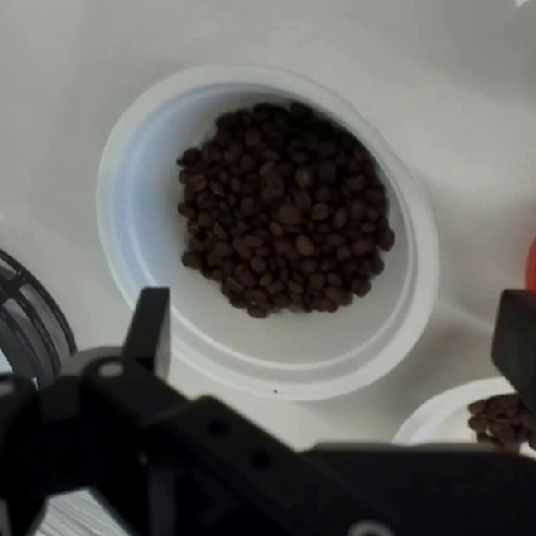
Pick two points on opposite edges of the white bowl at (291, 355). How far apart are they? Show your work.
Actual size ≈ 15.1 cm
Edges: (141, 95), (390, 368)
Size in pixels = √((390 − 141)² + (368 − 95)²) = 369 px
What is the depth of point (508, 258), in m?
0.265
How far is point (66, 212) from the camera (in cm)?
36.9
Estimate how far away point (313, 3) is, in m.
0.255
